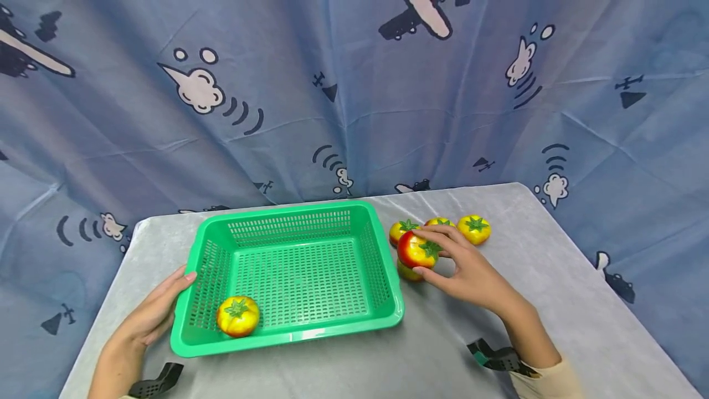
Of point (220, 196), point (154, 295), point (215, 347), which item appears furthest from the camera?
point (220, 196)

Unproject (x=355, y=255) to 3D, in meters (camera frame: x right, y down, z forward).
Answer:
(0.027, 0.133, 0.577)

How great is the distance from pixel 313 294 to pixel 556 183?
615 mm

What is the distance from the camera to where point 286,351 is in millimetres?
456

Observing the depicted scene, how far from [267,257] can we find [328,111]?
0.361 meters

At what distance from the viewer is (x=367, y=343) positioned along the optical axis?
1.518ft

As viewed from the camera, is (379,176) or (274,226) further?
(379,176)

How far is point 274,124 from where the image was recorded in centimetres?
51.7

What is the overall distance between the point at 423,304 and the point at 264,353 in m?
0.304

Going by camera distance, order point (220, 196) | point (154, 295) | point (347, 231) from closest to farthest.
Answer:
point (154, 295), point (347, 231), point (220, 196)

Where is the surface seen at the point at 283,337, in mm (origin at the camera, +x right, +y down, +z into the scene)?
(-86, 220, 384)

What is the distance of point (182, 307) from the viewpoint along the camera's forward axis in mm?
412

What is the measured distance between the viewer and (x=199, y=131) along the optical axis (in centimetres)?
49.5

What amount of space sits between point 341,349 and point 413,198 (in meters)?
0.415

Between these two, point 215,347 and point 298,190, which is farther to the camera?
point 298,190

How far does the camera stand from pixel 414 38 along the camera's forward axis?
44.7 centimetres

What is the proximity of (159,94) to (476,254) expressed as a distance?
0.559 m

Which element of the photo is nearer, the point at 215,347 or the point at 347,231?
the point at 215,347

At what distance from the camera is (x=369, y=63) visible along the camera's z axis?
467 millimetres

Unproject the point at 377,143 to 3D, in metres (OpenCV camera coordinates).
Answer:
(0.077, -0.144, 0.604)

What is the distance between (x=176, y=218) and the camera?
0.661 metres

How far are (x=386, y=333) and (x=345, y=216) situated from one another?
25.8cm

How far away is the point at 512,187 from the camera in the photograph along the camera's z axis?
0.710 m
